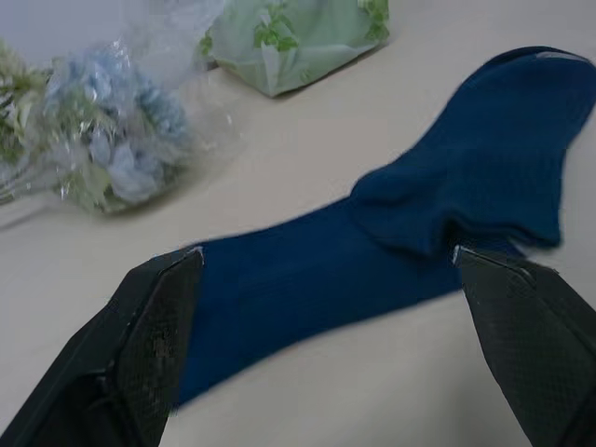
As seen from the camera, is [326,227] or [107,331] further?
[326,227]

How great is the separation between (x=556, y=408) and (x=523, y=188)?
0.137m

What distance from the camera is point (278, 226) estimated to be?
0.735 ft

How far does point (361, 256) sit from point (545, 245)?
0.080 metres

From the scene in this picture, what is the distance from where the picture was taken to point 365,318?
16.0 cm

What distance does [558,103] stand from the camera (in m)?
0.223

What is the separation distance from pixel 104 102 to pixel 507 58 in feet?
0.904

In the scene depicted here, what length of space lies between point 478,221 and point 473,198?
0.042 feet

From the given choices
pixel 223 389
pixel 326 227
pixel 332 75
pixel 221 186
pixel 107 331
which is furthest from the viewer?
pixel 332 75

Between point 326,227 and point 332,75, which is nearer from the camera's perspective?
point 326,227

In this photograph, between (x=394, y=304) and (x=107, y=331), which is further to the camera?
(x=394, y=304)

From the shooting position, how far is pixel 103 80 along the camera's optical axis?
245 millimetres

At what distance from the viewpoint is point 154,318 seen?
6.8 centimetres

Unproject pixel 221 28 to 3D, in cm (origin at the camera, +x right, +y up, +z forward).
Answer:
(-9.9, 25.0, 47.0)

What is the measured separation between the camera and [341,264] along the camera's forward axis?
0.586 ft

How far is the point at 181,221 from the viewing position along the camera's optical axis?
0.923 ft

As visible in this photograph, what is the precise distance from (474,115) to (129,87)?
222 millimetres

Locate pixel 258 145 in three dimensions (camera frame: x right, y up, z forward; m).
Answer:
(-0.036, 0.070, 0.334)

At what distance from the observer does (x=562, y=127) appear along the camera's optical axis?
0.209 m

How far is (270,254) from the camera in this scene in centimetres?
20.4

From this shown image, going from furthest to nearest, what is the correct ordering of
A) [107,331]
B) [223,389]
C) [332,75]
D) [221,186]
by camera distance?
[332,75] > [221,186] > [223,389] > [107,331]

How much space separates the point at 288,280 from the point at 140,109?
0.496 ft

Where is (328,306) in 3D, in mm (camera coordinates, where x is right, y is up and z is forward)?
(14, -39, 168)
